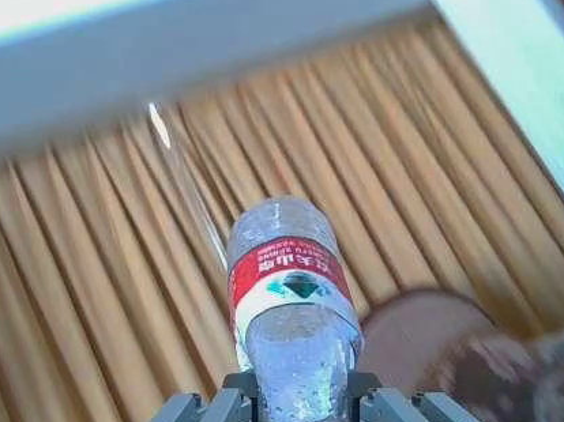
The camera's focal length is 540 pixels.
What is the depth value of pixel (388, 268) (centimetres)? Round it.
Close to 182 cm.
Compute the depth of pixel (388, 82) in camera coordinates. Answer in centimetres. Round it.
It's roughly 213 cm from the lens.
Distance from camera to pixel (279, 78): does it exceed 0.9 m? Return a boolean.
true
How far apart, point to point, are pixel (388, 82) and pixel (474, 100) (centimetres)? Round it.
About 34 cm apart.
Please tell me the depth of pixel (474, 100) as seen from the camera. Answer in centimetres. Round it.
I'd estimate 214 cm.
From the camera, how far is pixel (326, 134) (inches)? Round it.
78 in from the camera.
